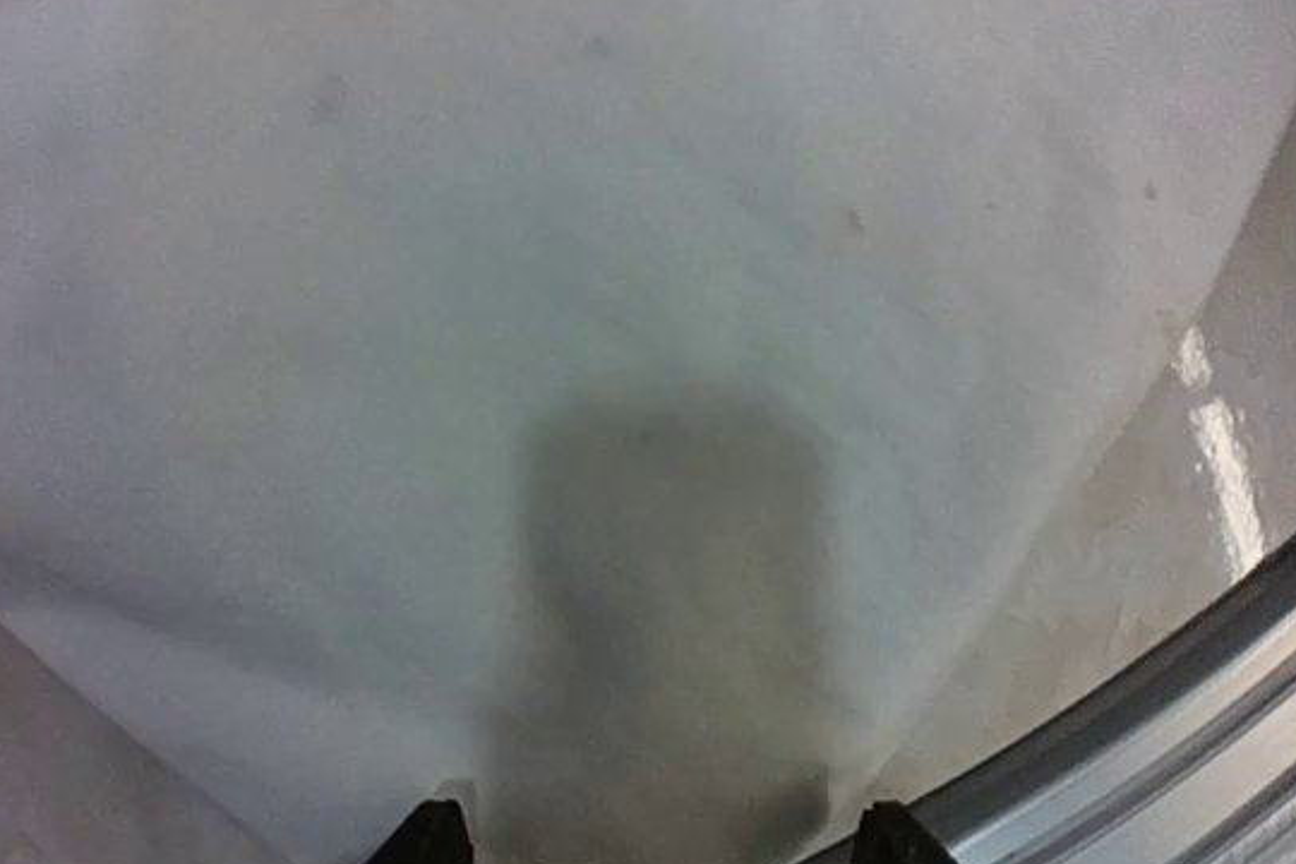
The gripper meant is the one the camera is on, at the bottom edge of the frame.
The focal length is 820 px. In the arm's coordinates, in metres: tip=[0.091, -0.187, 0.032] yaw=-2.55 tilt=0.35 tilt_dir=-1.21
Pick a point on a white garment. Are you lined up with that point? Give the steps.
White garment: pixel (524, 327)
Going straight down, the gripper lands at: (649, 759)
Error right in the picture ≈ -0.017 m
Error up in the picture ≈ 0.064 m
Picture right, in the arm's axes = (cos(yaw), sin(yaw)) = (cos(-2.55), sin(-2.55)) = (-0.830, -0.558)
Picture up, in the arm's axes = (-sin(yaw), cos(yaw)) = (0.558, -0.830)
Move = error right × picture right + error up × picture up = -0.017 × (-0.830, -0.558) + 0.064 × (0.558, -0.830) = (0.050, -0.044) m
Target = tip + move = (0.091, -0.187) + (0.050, -0.044) = (0.141, -0.231) m
Distance to move = √(0.050² + (-0.044)²) = 0.067 m
Lined up (within 0.02 m)? 0.067 ≥ 0.02, so no
